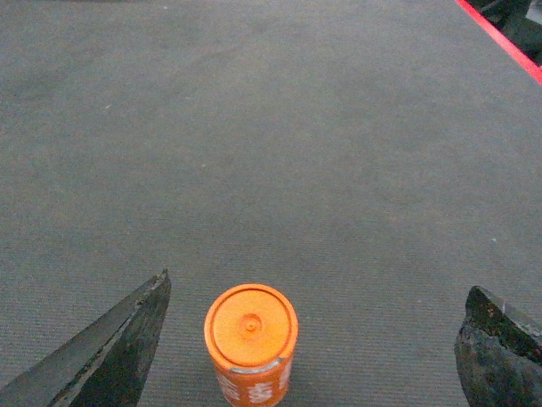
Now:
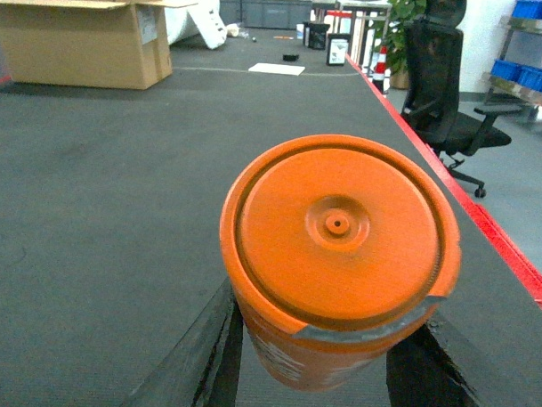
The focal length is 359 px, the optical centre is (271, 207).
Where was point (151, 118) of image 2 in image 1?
[145, 29]
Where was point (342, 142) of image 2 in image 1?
moved
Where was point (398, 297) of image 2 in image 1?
moved
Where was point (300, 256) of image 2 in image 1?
moved
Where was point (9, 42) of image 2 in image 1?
out of view
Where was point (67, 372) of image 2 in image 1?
out of view
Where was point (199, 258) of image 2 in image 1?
hidden
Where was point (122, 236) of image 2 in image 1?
[108, 243]
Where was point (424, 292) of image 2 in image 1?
moved
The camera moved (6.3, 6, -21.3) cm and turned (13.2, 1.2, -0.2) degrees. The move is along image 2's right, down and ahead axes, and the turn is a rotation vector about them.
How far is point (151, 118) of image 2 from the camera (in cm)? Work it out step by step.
Match in image 1: (145, 29)
Lens distortion: small
With the camera's turn undone = (145, 29) rotated by (-13.2, -1.2, 0.2) degrees = (147, 122)
Shift in x = 147 - 151 = -4 px, too small to triangulate
Depth ~ 94.1 cm
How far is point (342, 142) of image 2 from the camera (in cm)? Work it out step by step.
Match in image 1: it moved, so can't triangulate
Depth ~ 7.2 cm
